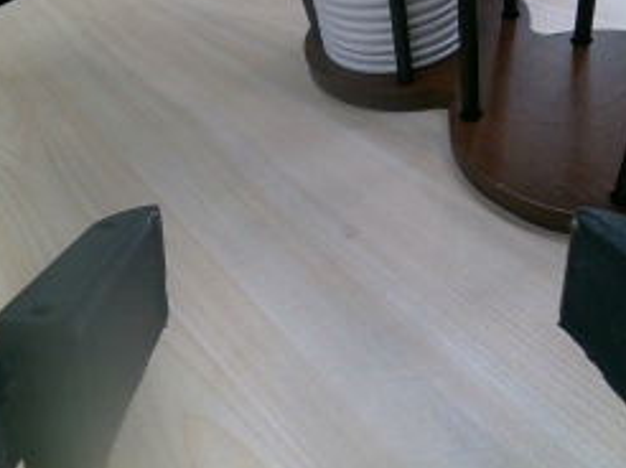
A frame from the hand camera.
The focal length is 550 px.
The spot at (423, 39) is 2.5 cm above the table.
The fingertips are 6.3 cm off the table.
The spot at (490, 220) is 0.0 cm above the table.
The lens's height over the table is 14.9 cm.
